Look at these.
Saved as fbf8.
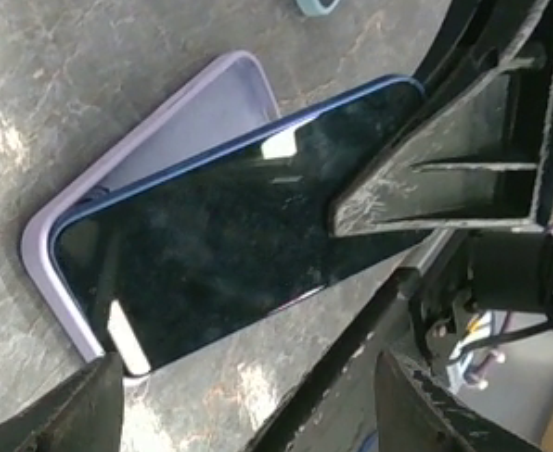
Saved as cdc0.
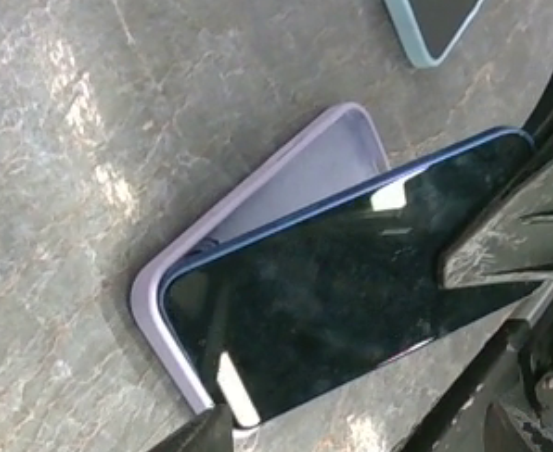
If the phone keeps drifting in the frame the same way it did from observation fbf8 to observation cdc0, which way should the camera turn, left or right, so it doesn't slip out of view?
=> right
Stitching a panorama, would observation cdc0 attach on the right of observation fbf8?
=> no
